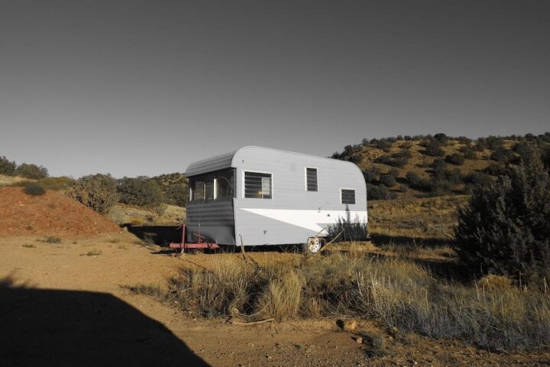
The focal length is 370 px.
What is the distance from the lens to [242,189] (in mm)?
10195

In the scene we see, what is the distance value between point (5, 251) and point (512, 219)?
1270 centimetres

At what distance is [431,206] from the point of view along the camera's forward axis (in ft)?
95.3

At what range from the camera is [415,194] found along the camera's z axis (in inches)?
1484

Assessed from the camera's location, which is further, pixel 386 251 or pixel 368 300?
pixel 386 251

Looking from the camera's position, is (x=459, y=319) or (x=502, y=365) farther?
(x=459, y=319)

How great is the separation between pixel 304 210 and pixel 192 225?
141 inches

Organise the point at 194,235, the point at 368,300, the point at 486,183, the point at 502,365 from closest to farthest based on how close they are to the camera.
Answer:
the point at 502,365 → the point at 368,300 → the point at 486,183 → the point at 194,235

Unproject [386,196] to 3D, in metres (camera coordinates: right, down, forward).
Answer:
(11.11, 1.34, 37.38)

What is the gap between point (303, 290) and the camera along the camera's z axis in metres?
5.97

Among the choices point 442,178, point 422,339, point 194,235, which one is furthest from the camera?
point 442,178

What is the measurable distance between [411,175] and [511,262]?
3546cm

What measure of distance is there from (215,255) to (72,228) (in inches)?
366

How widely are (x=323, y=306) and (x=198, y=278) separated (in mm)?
2417

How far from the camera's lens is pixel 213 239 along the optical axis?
35.4 ft

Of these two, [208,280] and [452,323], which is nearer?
[452,323]

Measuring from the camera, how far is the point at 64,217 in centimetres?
1686

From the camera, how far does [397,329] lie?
4.56 m

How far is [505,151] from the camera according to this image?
42250mm

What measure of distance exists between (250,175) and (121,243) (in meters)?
6.17

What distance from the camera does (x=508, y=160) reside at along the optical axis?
40031 millimetres

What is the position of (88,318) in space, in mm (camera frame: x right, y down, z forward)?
(-2554, 1844, 5113)

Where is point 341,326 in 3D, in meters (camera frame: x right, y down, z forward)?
(0.86, 1.87, 4.87)
